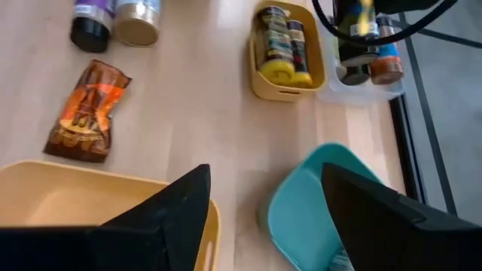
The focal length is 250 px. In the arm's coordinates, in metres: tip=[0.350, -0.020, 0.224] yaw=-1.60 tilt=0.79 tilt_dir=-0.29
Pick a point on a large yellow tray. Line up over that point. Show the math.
Large yellow tray: pixel (59, 195)
Going straight down, the gripper lands at: (214, 209)
Offset right in the image ≈ -0.168 m
Offset up in the image ≈ 0.017 m
Image right, in the arm's axes = (cos(yaw), sin(yaw)) = (cos(-1.60), sin(-1.60)) = (-0.029, -1.000)
Image up, in the arm's axes = (-sin(yaw), cos(yaw)) = (1.000, -0.029)
Move = offset right · image right + offset up · image up = -0.168 · (-0.029, -1.000) + 0.017 · (1.000, -0.029) = (0.022, 0.168) m
New position = tip + move = (0.350, -0.020) + (0.022, 0.168) = (0.372, 0.148) m
Distance to move = √(0.022² + 0.168²) = 0.169 m
Lined up before the move (within 0.02 m)? 0.169 ≥ 0.02, so no
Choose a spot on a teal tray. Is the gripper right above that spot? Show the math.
Teal tray: pixel (295, 217)
Going straight down, the gripper lands at: (214, 209)
Offset right in the image ≈ 0.126 m
Offset up in the image ≈ 0.000 m
Image right, in the arm's axes = (cos(yaw), sin(yaw)) = (cos(-1.60), sin(-1.60)) = (-0.029, -1.000)
Image up, in the arm's axes = (-sin(yaw), cos(yaw)) = (1.000, -0.029)
Move = offset right · image right + offset up · image up = 0.126 · (-0.029, -1.000) + 0.000 · (1.000, -0.029) = (-0.004, -0.126) m
New position = tip + move = (0.350, -0.020) + (-0.004, -0.126) = (0.346, -0.146) m
Distance to move = √((-0.004)² + (-0.126)²) = 0.126 m
Lined up (within 0.02 m)? 0.126 ≥ 0.02, so no
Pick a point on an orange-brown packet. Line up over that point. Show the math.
Orange-brown packet: pixel (79, 138)
Going straight down, the gripper lands at: (214, 209)
Offset right in the image ≈ -0.156 m
Offset up in the image ≈ 0.081 m
Image right, in the arm's axes = (cos(yaw), sin(yaw)) = (cos(-1.60), sin(-1.60)) = (-0.029, -1.000)
Image up, in the arm's axes = (-sin(yaw), cos(yaw)) = (1.000, -0.029)
Move = offset right · image right + offset up · image up = -0.156 · (-0.029, -1.000) + 0.081 · (1.000, -0.029) = (0.086, 0.154) m
New position = tip + move = (0.350, -0.020) + (0.086, 0.154) = (0.436, 0.134) m
Distance to move = √(0.086² + 0.154²) = 0.176 m
Lined up before the move (within 0.02 m)? 0.176 ≥ 0.02, so no
